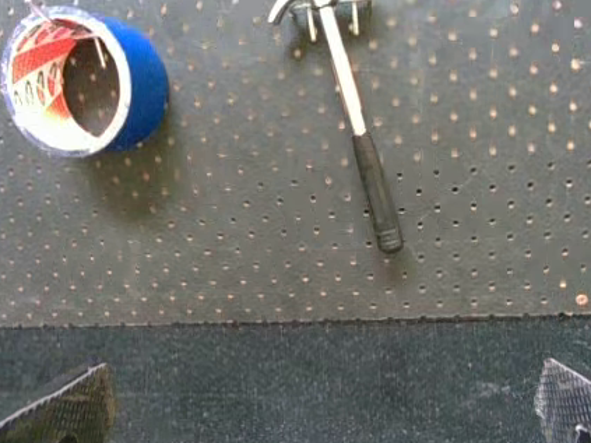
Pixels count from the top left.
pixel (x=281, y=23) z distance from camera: 30.7 cm.
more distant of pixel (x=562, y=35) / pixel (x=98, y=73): Pixel (x=98, y=73).
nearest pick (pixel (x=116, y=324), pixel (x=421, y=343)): Pixel (x=421, y=343).
